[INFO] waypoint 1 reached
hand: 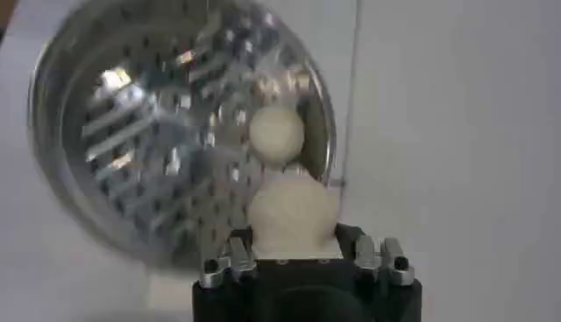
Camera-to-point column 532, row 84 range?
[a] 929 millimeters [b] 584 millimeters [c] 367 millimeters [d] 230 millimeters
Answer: a
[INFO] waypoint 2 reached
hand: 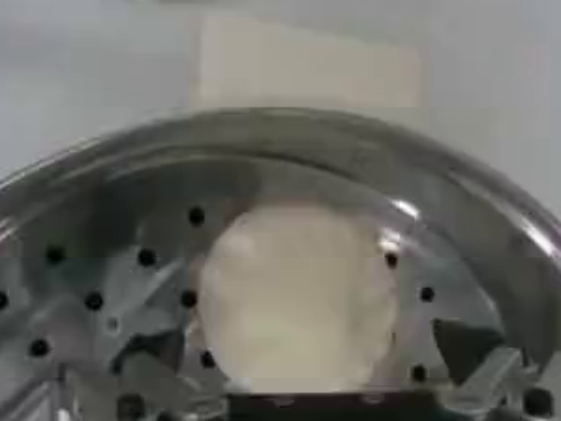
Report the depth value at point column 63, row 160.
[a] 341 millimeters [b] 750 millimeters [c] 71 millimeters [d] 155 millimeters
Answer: d
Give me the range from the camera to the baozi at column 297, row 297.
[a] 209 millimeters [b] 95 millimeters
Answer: a
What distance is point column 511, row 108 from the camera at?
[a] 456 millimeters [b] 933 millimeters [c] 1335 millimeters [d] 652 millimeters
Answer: a
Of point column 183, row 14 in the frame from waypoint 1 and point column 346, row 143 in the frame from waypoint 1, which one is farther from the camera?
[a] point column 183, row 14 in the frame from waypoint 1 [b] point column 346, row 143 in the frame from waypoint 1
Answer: b
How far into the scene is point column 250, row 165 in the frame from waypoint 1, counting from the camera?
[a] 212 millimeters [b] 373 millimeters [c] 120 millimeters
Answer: b
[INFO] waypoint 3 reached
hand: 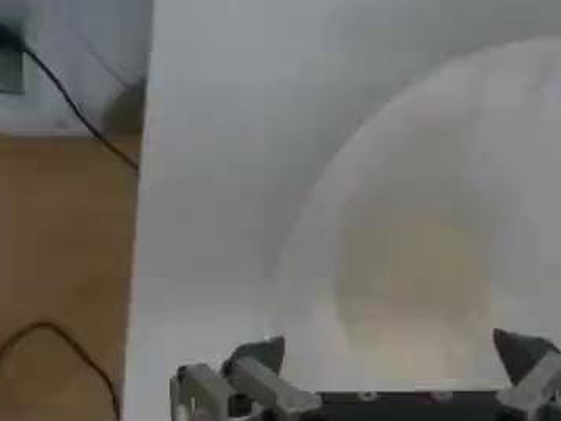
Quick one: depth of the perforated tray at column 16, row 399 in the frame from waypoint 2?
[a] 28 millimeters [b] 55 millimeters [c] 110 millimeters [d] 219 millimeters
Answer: d
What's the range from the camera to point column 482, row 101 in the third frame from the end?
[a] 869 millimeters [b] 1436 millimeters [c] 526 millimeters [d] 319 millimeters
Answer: a
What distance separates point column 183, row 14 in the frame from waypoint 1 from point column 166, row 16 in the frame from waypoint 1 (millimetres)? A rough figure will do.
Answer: 19 millimeters
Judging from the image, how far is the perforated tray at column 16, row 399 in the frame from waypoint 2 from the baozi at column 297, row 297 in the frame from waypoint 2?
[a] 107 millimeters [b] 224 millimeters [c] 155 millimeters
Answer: a
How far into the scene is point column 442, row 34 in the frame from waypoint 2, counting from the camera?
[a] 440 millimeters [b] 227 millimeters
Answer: a
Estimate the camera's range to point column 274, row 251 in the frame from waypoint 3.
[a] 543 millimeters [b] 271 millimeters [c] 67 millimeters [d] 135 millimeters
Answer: b
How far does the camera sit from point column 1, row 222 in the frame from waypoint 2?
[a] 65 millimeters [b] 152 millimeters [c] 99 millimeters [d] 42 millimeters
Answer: b
